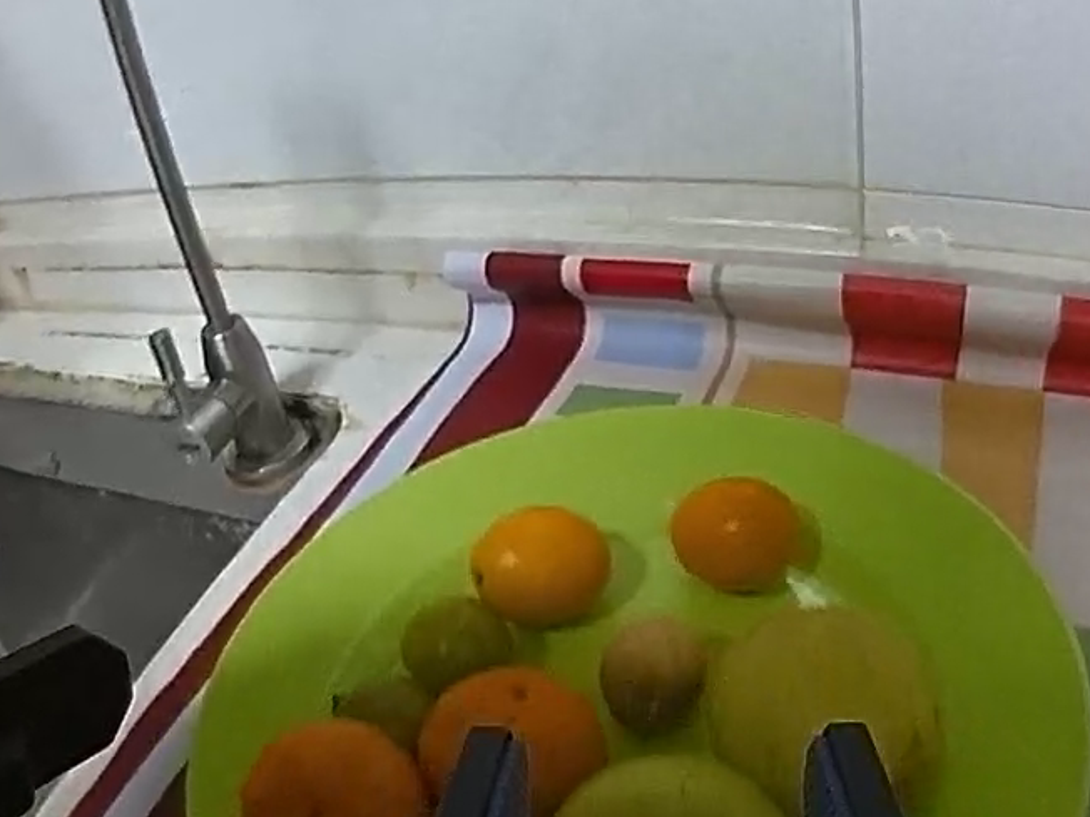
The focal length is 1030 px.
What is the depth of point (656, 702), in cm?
23.5
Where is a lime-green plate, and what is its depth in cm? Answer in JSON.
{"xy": [905, 543], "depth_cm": 27.7}
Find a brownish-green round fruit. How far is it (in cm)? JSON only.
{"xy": [450, 642], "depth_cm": 25.1}
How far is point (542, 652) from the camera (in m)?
0.271
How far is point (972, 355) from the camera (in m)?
0.354
